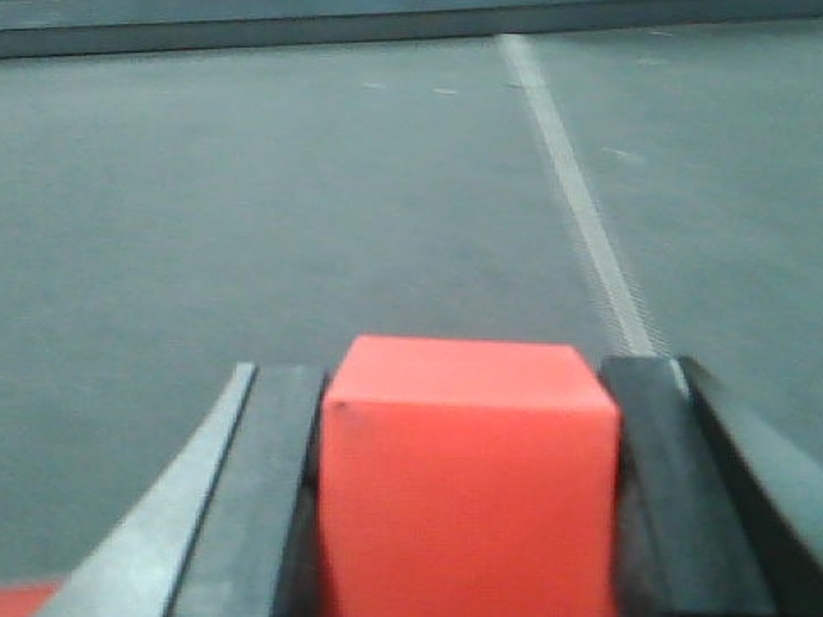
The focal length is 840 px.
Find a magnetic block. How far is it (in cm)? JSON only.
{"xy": [466, 483], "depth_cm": 9.1}
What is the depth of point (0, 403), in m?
0.542
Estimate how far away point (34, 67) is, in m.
1.082
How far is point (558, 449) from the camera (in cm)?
9.2
